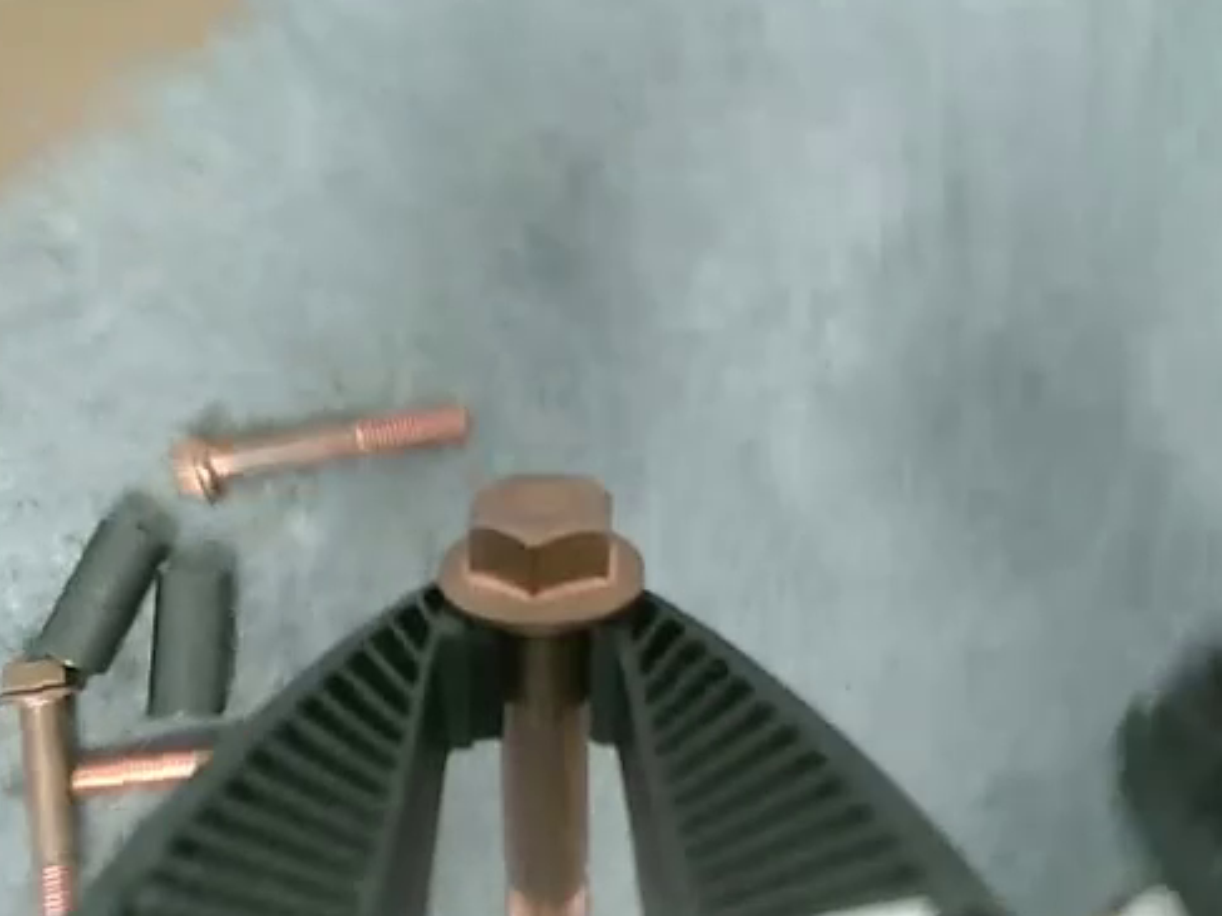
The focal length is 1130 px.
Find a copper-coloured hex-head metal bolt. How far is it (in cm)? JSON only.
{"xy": [207, 465], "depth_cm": 28.2}
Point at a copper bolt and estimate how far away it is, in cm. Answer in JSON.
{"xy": [129, 771], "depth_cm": 27.0}
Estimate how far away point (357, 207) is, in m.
0.315
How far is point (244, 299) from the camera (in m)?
0.307
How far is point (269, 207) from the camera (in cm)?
31.3
